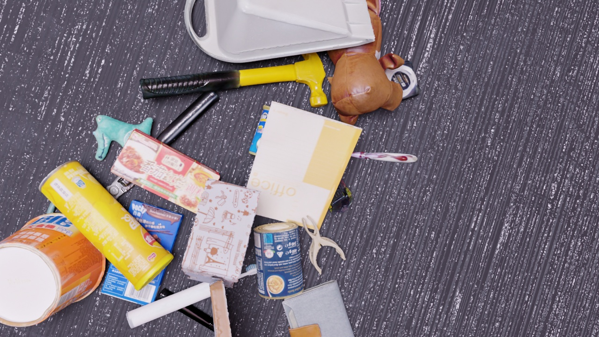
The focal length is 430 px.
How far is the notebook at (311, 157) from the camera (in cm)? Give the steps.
Endpoints: (314, 113), (280, 221)
Actual size ≈ 18.2 cm
Size in the image = √((314 − 280)² + (221 − 113)²) = 113 px
Depth = focal length × actual size ÷ size in the image = 430 × 18.2 ÷ 113 = 69.3 cm
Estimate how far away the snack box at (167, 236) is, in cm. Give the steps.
Endpoints: (157, 207), (126, 300)
Actual size ≈ 16.2 cm
Size in the image = √((157 − 126)² + (300 − 207)²) = 98 px
Depth = focal length × actual size ÷ size in the image = 430 × 16.2 ÷ 98 = 71.1 cm
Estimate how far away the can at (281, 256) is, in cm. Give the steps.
Endpoints: (275, 222), (281, 298)
Actual size ≈ 12.6 cm
Size in the image = √((281 − 275)² + (298 − 222)²) = 76 px
Depth = focal length × actual size ÷ size in the image = 430 × 12.6 ÷ 76 = 71.3 cm
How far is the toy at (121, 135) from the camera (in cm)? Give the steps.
Endpoints: (92, 133), (150, 133)
Actual size ≈ 9.4 cm
Size in the image = 150 − 92 = 58 px
Depth = focal length × actual size ÷ size in the image = 430 × 9.4 ÷ 58 = 69.7 cm
